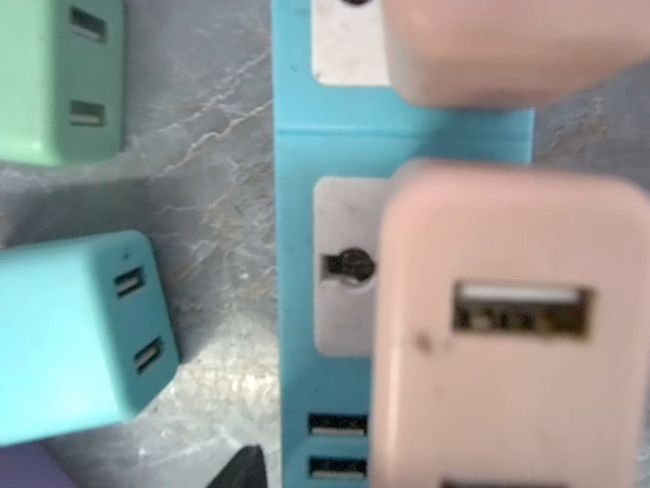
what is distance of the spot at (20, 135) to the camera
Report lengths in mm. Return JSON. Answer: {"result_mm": 97}
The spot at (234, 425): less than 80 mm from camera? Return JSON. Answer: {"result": false}
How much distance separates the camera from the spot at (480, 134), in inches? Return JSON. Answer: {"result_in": 2.9}
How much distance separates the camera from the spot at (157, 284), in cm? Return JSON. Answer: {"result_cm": 12.2}
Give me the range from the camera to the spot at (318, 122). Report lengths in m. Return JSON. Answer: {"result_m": 0.080}
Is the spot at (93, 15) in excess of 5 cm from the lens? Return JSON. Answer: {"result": true}
